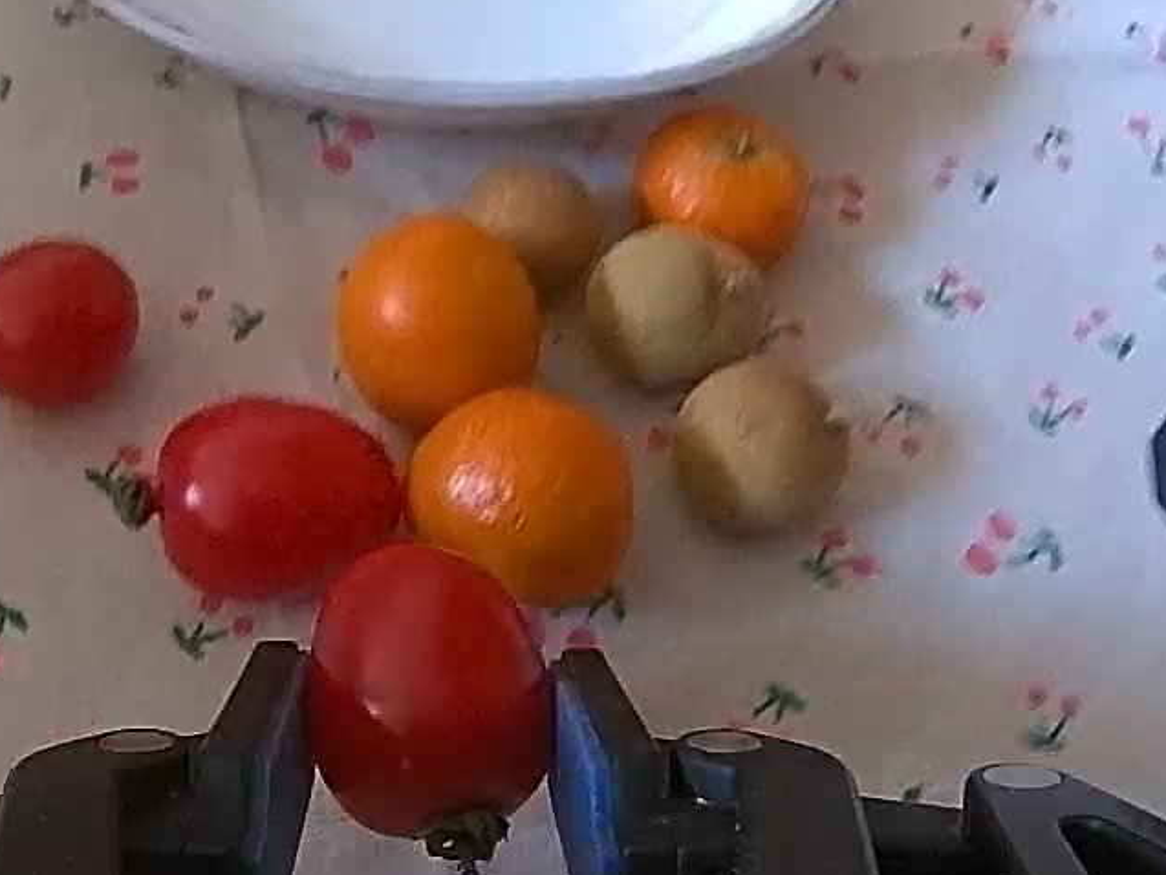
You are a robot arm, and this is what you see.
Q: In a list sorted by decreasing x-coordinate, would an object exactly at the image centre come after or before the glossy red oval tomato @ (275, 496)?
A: Before
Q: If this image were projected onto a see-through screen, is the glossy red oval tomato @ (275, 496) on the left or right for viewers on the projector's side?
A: Left
